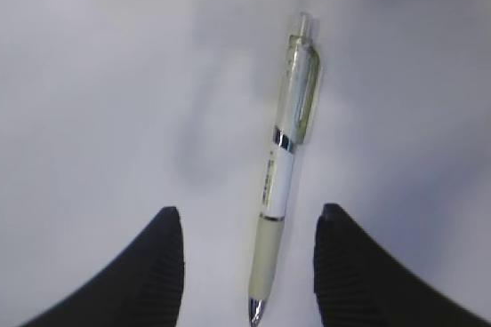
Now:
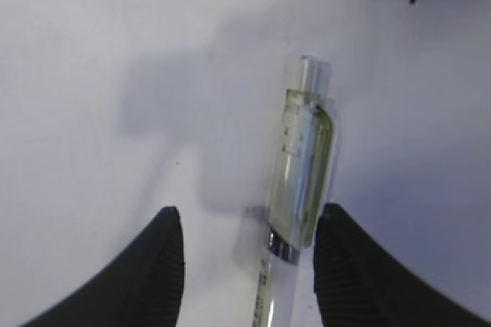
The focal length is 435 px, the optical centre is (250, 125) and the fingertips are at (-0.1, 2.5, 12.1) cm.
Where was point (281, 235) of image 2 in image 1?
[284, 133]
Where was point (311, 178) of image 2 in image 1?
[305, 96]
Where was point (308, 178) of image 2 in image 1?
[303, 95]
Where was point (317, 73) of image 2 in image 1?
[310, 25]
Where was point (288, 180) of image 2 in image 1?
[290, 95]
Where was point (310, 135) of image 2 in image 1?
[305, 65]
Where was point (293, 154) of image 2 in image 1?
[294, 77]
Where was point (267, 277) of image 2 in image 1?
[274, 161]
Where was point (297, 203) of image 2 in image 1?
[295, 110]
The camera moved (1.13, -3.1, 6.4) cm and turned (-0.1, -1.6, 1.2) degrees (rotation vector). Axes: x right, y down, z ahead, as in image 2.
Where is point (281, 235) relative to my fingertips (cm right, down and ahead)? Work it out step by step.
Same point in image 1: (284, 133)
Lens distortion: small
Without the rotation = (284, 133) rotated by (0.1, 1.6, -1.2) degrees = (296, 131)
Parallax in y = 131 - 235 = -104 px
Pixels from centre = 131 - 125 = 6 px
Depth = (focal length * move down - pixels from centre * move ahead) / parallax = (435 * (-3.1) - 6 * 6.4) / (-104) = (-1348.5 - 38.4) / (-104) = -1386.9 / (-104) = 13.3 cm
Right of the camera = (x - centre x) * depth / focal length = (281 - 250) * 13.3 / 435 = 0.9 cm
Down from the camera = (y - centre y) * depth / focal length = (235 - 125) * 13.3 / 435 = 3.4 cm
Offset = (right, down, depth) - fingertips = (0.9, 3.4, 13.3) - (-0.1, 2.5, 12.1) = (1.0, 0.9, 1.2) cm
Would the fingertips close on that exact spot? maybe
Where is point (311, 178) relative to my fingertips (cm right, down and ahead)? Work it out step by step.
Same point in image 1: (305, 96)
Lens distortion: small
Without the rotation = (305, 96) rotated by (0.1, 1.6, -1.2) degrees = (317, 94)
Parallax in y = 94 - 178 = -84 px
Pixels from centre = 94 - 125 = -31 px
Depth = (focal length * move down - pixels from centre * move ahead) / parallax = (435 * (-3.1) - (-31) * 6.4) / (-84) = (-1348.5 - (-198.4)) / (-84) = -1150.1 / (-84) = 13.7 cm
Right of the camera = (x - centre x) * depth / focal length = (311 - 250) * 13.7 / 435 = 1.9 cm
Down from the camera = (y - centre y) * depth / focal length = (178 - 125) * 13.7 / 435 = 1.7 cm
Offset = (right, down, depth) - fingertips = (1.9, 1.7, 13.7) - (-0.1, 2.5, 12.1) = (2.0, -0.8, 1.6) cm
Would the fingertips close on that exact spot? no
